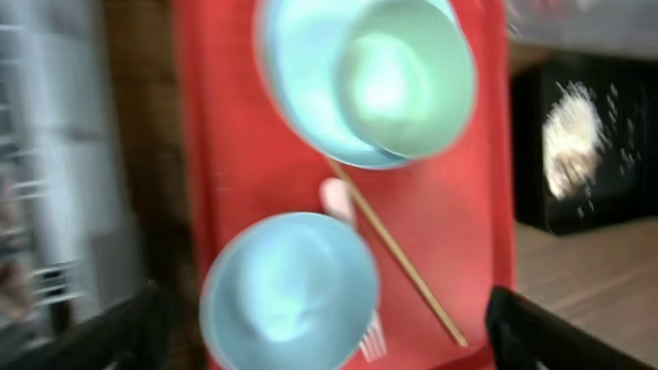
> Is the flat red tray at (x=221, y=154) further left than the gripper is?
yes
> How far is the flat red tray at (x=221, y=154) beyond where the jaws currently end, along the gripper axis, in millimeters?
About 160 mm.
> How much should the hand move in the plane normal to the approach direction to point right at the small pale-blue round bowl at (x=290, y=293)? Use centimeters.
Move 3.1 cm left and 12.3 cm down.
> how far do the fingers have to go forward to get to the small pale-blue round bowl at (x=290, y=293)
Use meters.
0.131 m along the approach axis.
